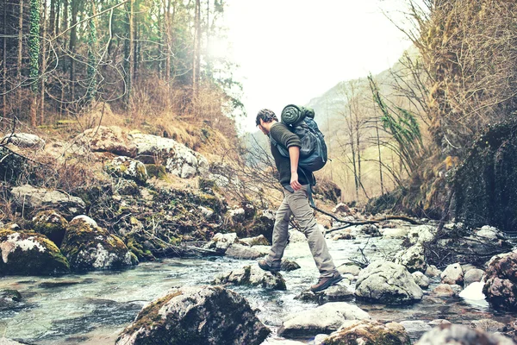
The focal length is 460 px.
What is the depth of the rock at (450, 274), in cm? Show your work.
Endpoints: (440, 274), (463, 274)
Physical size ≈ 30.7 cm
Apparent size = 463 − 440 = 23 px
Distance = focal length × physical size ÷ apparent size = 460 × 30.7 ÷ 23 = 614.0 cm
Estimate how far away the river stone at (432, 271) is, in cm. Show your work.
Endpoints: (424, 271), (441, 271)
Physical size ≈ 25.6 cm
Apparent size = 441 − 424 = 17 px
Distance = focal length × physical size ÷ apparent size = 460 × 25.6 ÷ 17 = 692.7 cm
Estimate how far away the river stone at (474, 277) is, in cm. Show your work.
Endpoints: (463, 278), (484, 272)
Physical size ≈ 28.5 cm
Apparent size = √((484 − 463)² + (278 − 272)²) = 22 px
Distance = focal length × physical size ÷ apparent size = 460 × 28.5 ÷ 22 = 595.9 cm
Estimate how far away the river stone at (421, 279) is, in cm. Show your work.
Endpoints: (412, 273), (428, 288)
Physical size ≈ 28.8 cm
Apparent size = √((428 − 412)² + (288 − 273)²) = 22 px
Distance = focal length × physical size ÷ apparent size = 460 × 28.8 ÷ 22 = 602.2 cm
